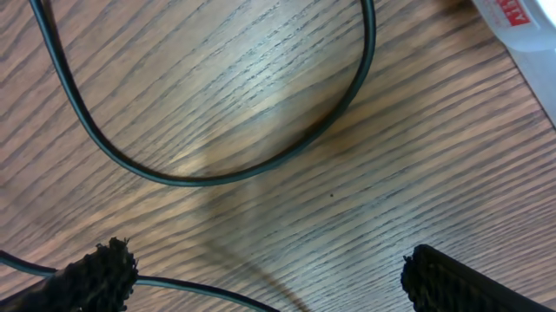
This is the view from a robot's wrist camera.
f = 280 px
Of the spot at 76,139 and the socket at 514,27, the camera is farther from the spot at 76,139.
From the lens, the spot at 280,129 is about 14.3 cm away.
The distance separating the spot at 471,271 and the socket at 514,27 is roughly 7.7 cm.
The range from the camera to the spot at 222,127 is 14.6 cm.
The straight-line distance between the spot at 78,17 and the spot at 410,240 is 20.6 cm.
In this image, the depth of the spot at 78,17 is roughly 14.0 cm.
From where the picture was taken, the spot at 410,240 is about 15.0 cm away.
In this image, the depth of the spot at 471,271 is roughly 7.3 cm.
